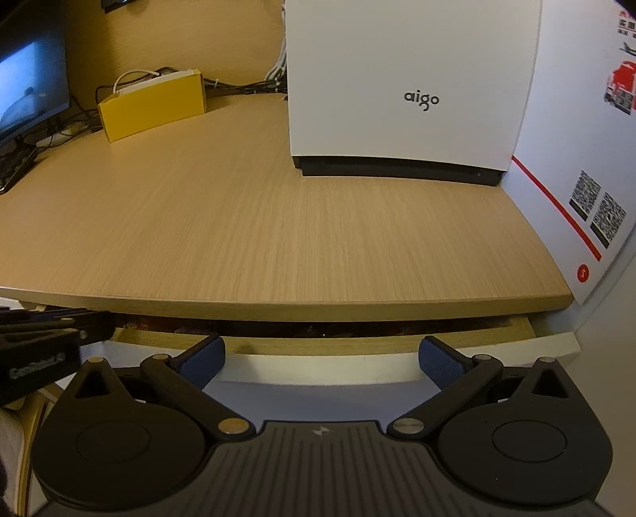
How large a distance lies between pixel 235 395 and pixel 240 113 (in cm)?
44.5

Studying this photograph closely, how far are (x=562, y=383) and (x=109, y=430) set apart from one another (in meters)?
0.120

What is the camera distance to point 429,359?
0.361 ft

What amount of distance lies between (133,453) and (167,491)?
0.042 ft

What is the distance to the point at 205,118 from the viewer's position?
0.411 m

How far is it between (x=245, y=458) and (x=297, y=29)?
24.4 cm

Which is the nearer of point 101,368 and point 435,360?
point 101,368

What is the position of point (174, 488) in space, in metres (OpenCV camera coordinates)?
(-0.026, 0.037, 0.036)

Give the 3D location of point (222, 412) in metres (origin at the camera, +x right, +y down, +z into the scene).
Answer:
(-0.024, 0.033, 0.062)

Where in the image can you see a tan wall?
[223, 35]

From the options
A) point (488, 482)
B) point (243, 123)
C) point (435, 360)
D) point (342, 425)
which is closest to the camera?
point (488, 482)

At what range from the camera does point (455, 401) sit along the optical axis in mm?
65

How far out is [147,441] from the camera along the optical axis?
0.046 metres

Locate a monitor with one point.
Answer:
(31, 87)

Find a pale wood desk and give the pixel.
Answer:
(278, 222)

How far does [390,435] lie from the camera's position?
56mm

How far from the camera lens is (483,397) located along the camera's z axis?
72 millimetres

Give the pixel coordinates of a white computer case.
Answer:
(409,87)

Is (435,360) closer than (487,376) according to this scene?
No

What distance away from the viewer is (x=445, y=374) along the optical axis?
0.323ft

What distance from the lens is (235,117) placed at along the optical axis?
0.401m
